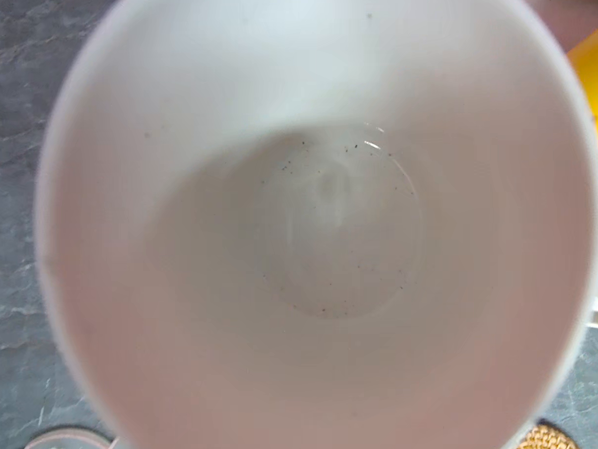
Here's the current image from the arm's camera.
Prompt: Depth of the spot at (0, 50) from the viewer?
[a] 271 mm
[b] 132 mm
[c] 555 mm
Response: [a] 271 mm

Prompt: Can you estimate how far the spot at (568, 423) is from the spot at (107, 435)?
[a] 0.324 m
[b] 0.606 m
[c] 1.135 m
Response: [a] 0.324 m

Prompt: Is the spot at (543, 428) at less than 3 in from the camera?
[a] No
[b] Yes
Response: [a] No

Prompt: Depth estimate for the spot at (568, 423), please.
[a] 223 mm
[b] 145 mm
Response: [a] 223 mm

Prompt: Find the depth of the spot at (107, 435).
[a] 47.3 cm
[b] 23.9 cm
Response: [b] 23.9 cm

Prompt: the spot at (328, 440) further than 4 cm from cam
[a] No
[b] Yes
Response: [b] Yes

